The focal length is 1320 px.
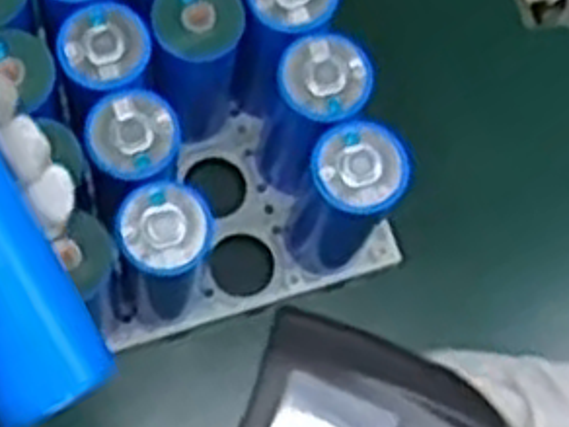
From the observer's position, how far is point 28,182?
376 mm

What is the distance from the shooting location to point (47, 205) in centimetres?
38.0

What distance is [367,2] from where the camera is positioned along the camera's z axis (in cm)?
68.0

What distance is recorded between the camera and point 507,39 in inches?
26.57

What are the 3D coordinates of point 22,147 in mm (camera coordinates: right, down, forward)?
(-75, -19, 375)

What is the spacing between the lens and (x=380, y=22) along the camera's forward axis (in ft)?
2.228

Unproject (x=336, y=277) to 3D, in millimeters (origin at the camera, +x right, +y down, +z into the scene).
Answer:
(23, 30, 628)

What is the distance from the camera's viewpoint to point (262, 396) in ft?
1.138

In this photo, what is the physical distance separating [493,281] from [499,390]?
11.60 inches

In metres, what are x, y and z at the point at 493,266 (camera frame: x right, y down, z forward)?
(0.102, 0.025, 0.674)

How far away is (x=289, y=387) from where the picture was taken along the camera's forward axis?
0.345m

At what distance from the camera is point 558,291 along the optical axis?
0.664m

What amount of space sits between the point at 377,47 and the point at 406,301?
5.10 inches

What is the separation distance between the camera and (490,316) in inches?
26.73
